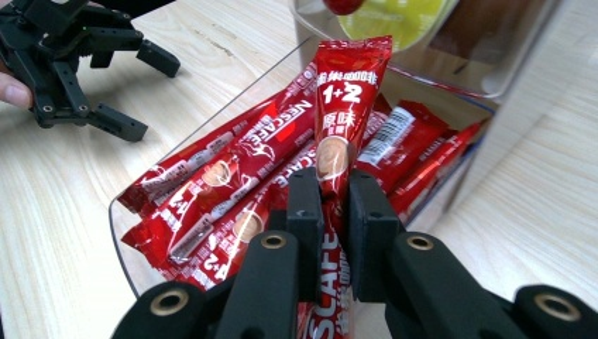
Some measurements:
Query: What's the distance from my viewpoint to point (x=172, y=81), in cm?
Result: 33.8cm
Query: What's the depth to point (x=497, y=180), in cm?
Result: 21.4cm
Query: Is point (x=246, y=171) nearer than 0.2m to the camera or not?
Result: yes
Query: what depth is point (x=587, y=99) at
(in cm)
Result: 25.0cm
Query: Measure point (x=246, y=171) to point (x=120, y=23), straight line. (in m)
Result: 0.252m
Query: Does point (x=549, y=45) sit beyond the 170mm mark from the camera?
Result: no
